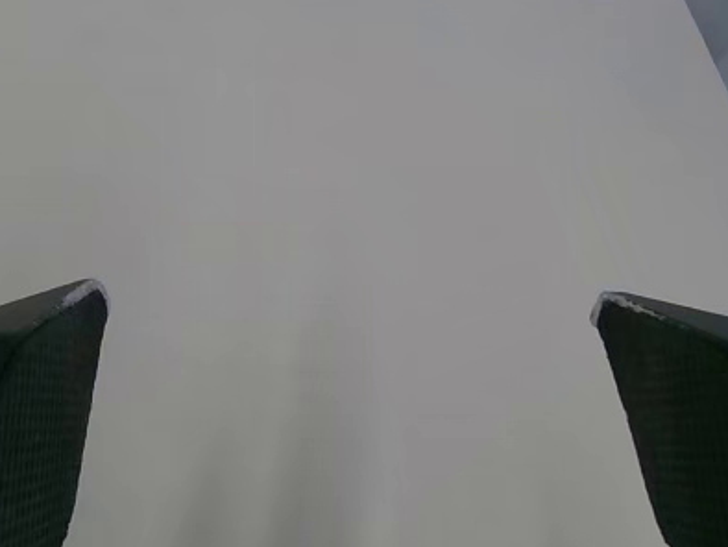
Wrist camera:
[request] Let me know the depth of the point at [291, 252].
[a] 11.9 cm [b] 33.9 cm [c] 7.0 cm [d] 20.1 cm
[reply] [d]
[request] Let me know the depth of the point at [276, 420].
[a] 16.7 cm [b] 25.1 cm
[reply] [a]
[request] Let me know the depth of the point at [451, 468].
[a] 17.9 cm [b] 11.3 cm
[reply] [a]
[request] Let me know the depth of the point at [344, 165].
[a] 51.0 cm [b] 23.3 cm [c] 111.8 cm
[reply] [b]
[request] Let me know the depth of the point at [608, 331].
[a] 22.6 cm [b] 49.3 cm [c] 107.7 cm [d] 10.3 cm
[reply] [d]
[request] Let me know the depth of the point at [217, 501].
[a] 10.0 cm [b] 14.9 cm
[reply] [b]
